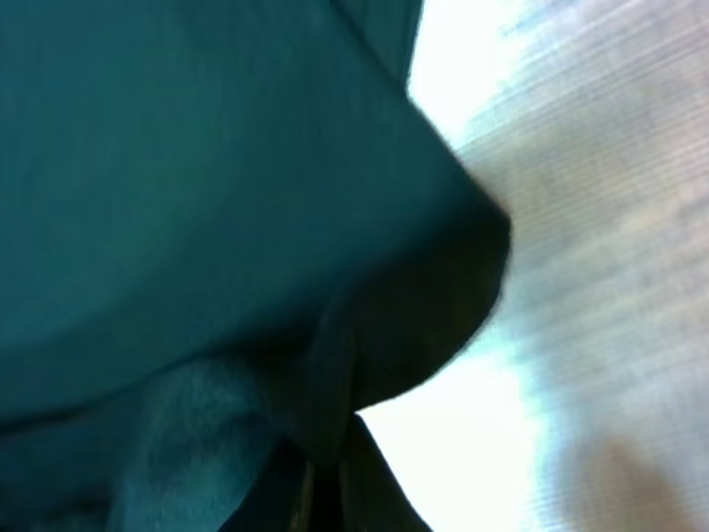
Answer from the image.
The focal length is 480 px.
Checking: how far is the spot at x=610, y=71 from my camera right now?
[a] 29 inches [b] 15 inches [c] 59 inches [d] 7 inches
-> [d] 7 inches
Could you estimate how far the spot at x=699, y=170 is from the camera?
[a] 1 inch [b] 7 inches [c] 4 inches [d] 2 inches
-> [b] 7 inches
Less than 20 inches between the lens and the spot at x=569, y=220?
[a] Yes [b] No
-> [a] Yes
